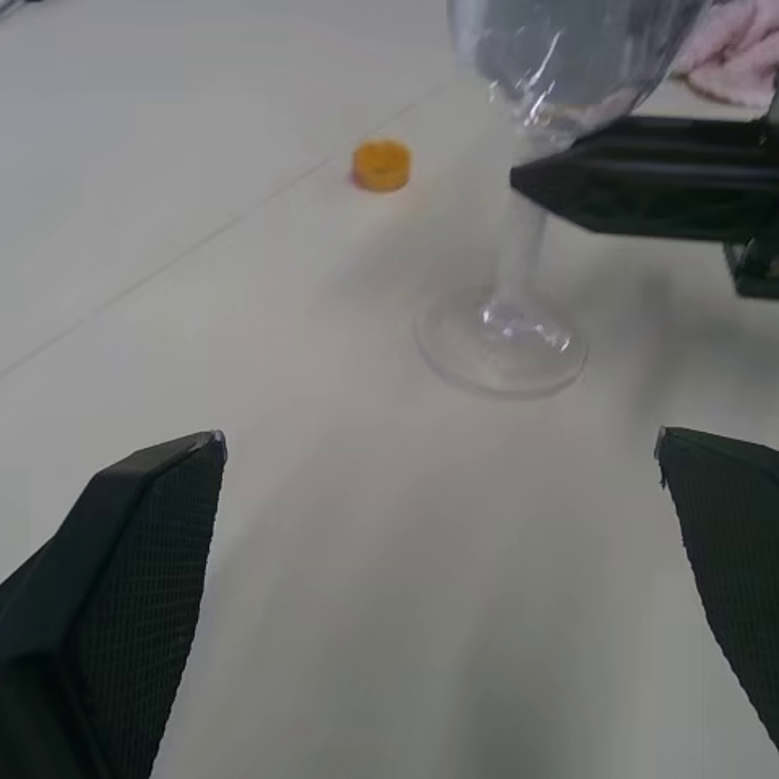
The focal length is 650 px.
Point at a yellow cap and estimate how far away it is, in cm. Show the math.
Location: (382, 161)
Edges: (354, 165), (409, 165)
Size in the image = 409 - 354 = 55 px
Actual size ≈ 2.9 cm
Depth = focal length · actual size / size in the image = 650 · 2.9 / 55 = 34.3 cm
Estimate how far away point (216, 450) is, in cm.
10.2
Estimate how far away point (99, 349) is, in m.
0.244
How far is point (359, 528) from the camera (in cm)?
19.7
